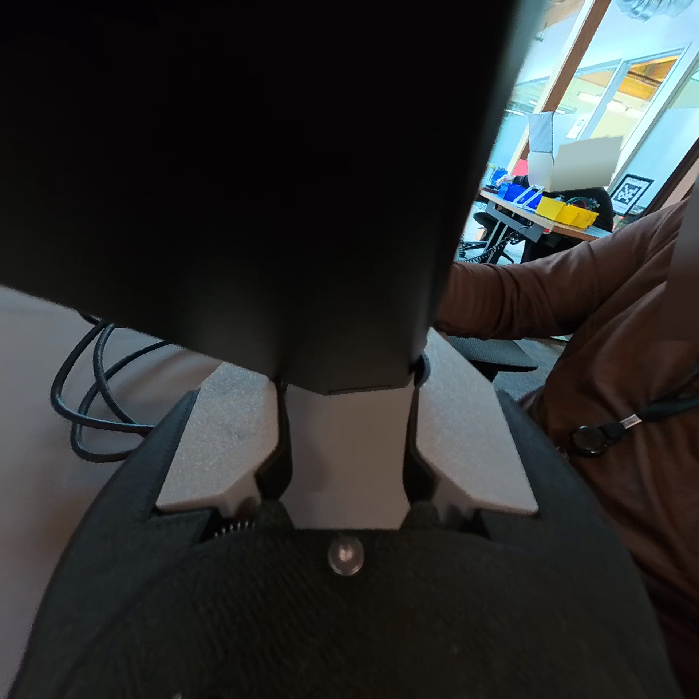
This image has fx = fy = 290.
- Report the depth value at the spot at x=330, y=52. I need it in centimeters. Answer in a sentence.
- Relative to the camera, the spot at x=330, y=52 sits at a depth of 2.9 cm.
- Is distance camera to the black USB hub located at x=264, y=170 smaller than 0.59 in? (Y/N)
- N
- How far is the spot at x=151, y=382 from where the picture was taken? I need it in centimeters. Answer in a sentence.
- The camera is separated from the spot at x=151, y=382 by 22.6 cm.
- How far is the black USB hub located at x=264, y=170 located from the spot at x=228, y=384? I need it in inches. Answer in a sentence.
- distance from the black USB hub located at x=264, y=170 to the spot at x=228, y=384 is roughly 2.8 in
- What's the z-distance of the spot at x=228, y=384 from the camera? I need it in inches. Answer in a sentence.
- The spot at x=228, y=384 is at a depth of 3.6 in.
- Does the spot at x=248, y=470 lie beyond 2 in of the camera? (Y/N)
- Y
